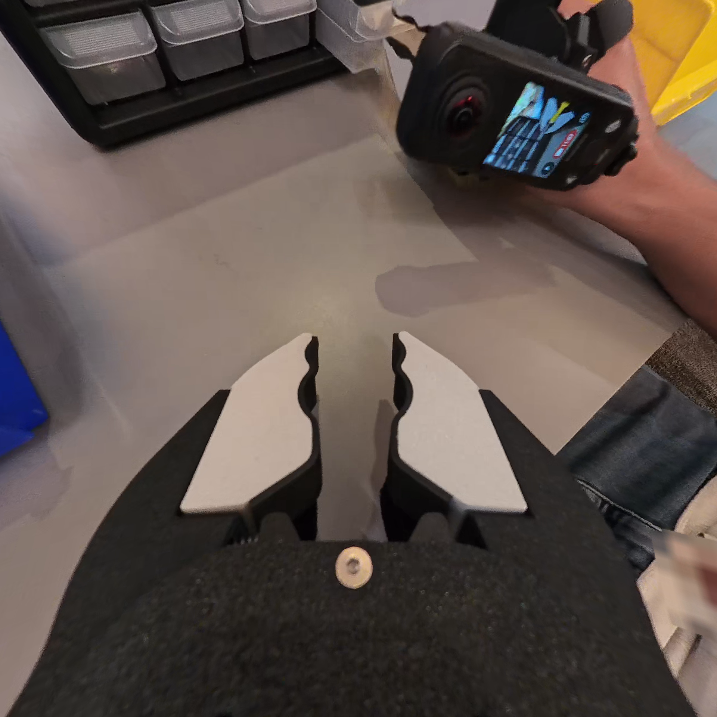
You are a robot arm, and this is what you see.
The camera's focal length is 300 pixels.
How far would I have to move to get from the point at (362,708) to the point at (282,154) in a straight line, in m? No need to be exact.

I'd say 0.29 metres.

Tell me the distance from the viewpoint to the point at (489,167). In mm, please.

Looks like 142 millimetres.

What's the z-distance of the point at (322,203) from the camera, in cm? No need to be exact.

Maybe 22 centimetres.

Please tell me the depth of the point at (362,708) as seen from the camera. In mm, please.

Depth: 36 millimetres.

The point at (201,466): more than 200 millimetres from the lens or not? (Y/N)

N.

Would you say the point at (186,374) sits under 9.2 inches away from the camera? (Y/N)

Y.

